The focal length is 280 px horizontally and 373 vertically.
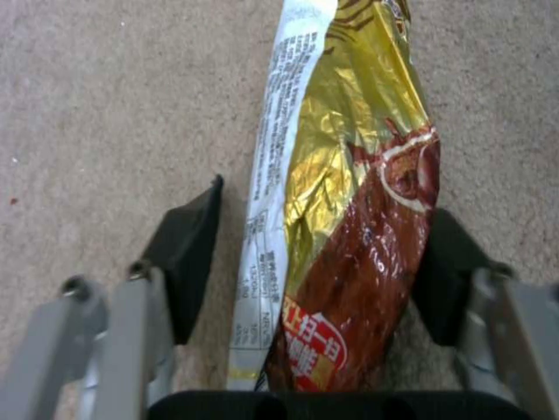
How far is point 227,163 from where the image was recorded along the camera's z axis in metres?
0.137

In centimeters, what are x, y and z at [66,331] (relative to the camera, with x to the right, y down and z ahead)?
(-5.0, 2.1, 6.6)

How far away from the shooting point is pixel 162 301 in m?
0.075

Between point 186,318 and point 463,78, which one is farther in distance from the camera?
point 463,78

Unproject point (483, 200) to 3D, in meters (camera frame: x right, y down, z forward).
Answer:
(0.089, -0.003, 0.123)

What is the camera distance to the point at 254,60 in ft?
0.495

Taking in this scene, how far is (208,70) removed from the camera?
15.1 cm

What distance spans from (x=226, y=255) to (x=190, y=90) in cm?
6.9

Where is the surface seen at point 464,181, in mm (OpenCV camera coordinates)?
(83, -10, 126)

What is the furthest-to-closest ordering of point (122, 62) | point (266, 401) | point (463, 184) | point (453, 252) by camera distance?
1. point (122, 62)
2. point (463, 184)
3. point (453, 252)
4. point (266, 401)

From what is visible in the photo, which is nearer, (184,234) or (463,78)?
(184,234)

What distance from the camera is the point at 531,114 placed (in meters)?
0.130

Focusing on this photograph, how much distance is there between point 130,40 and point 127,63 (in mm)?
12

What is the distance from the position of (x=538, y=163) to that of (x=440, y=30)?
6.6cm

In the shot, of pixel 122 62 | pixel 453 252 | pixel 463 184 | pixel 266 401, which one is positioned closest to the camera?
pixel 266 401

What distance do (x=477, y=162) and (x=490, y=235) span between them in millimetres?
26

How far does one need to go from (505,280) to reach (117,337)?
9.5 cm

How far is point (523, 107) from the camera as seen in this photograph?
0.131 meters

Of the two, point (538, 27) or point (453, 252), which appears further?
point (538, 27)

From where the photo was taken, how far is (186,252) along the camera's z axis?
0.278 ft

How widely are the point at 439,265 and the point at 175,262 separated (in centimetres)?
7.8

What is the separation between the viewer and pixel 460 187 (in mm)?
126

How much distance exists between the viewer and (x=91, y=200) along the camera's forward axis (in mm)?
136
